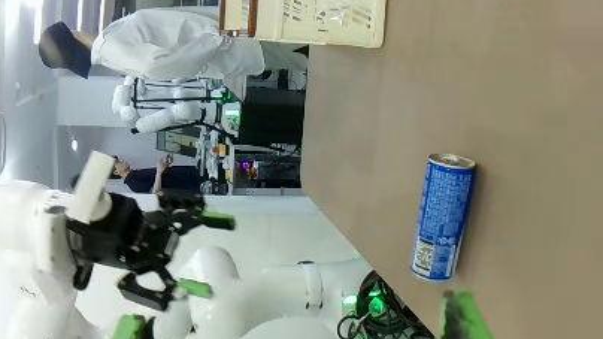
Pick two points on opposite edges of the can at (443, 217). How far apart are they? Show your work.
Actual size ≈ 5.2 cm
Endpoints: (419, 213), (466, 222)
Size in pixels = √((466 − 419)² + (222 − 213)²) = 48 px
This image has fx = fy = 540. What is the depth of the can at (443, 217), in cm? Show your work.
Distance = focal length × actual size / size in pixels = 540 × 5.2 / 48 = 58.5 cm
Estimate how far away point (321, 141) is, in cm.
107.7
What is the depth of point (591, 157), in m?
0.391
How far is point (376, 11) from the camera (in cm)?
77.3
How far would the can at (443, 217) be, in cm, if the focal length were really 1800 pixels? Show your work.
Distance = focal length × actual size / size in pixels = 1800 × 5.2 / 48 = 195.0 cm
